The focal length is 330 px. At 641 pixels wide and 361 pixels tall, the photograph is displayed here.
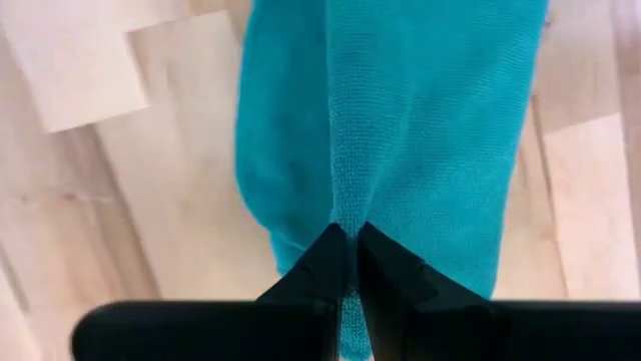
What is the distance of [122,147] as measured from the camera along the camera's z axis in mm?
143

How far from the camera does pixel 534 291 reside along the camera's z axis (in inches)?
7.03

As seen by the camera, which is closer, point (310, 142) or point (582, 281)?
point (310, 142)

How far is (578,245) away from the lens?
0.178 m

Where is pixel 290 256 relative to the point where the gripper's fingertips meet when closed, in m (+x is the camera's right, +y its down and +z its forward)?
(-0.025, 0.014, 0.040)

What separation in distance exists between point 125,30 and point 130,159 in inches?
2.18

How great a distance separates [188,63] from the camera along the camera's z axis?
0.466 feet

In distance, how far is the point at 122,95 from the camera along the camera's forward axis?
14.0 cm

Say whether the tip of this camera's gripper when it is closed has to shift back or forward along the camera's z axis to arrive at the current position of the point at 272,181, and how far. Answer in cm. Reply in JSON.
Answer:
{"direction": "forward", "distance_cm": 3.8}

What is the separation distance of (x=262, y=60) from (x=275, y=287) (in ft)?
0.357

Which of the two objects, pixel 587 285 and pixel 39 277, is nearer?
pixel 39 277

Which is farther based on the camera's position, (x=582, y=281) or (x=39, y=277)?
(x=582, y=281)

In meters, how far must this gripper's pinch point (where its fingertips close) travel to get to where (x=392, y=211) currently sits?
0.045

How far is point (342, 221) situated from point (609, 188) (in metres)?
0.166

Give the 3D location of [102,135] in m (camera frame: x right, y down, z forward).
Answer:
(-0.097, -0.021, 0.142)

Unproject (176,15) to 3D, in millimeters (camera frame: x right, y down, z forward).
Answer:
(-63, -73, 139)

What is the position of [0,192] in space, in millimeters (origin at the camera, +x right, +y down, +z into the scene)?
(-140, 4, 140)

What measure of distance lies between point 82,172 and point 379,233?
5.25 inches

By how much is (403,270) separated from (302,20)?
0.378 ft

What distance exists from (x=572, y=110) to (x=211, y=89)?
0.180 metres

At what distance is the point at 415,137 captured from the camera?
0.147 meters

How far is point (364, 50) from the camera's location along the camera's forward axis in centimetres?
12.5

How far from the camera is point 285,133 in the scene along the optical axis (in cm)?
14.5

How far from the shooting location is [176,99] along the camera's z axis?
0.143 meters

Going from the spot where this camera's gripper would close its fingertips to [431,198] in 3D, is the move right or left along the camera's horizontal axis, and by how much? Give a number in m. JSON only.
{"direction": "right", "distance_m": 0.040}
